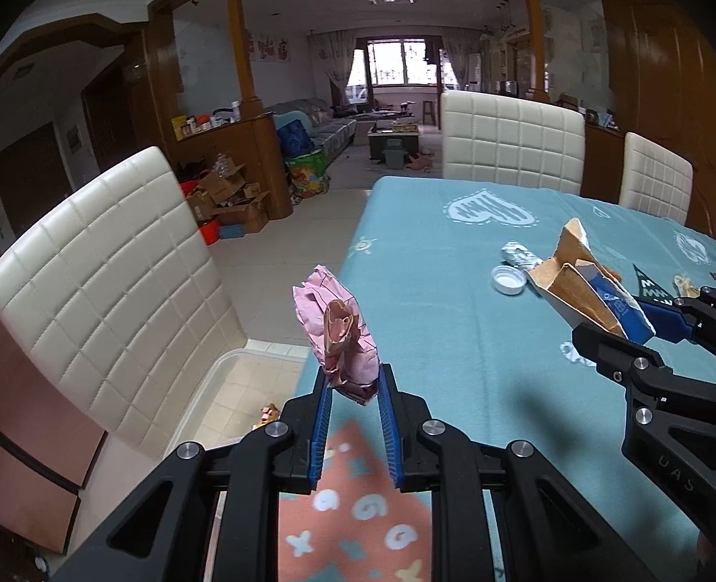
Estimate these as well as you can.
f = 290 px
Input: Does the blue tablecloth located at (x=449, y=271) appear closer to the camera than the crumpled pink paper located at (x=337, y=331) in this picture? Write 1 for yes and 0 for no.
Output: 0
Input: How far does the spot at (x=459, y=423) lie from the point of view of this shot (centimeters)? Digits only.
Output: 19.4
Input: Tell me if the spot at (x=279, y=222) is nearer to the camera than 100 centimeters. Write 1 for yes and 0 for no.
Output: 0
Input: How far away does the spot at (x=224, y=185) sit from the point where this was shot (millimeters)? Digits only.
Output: 1914
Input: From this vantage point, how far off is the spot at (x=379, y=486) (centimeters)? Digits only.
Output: 16.4
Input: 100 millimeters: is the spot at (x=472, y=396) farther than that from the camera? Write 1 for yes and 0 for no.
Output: 1
